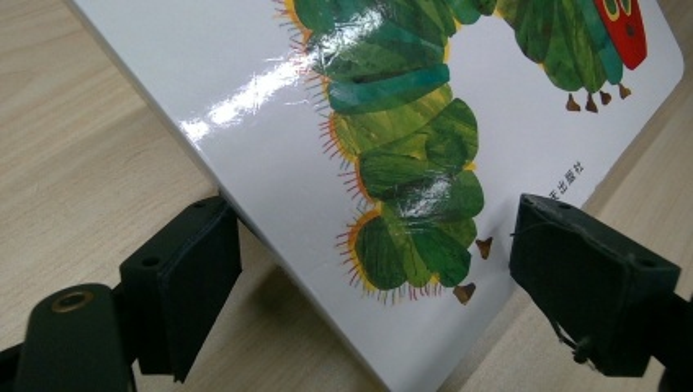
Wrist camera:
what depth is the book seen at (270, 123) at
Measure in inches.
2.9 inches

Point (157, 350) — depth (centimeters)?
6.2 centimeters

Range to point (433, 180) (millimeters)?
90 millimeters

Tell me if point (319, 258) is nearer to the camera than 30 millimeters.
no

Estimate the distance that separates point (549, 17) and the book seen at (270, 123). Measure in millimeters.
105 millimeters

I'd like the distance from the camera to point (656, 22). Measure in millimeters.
173 millimeters

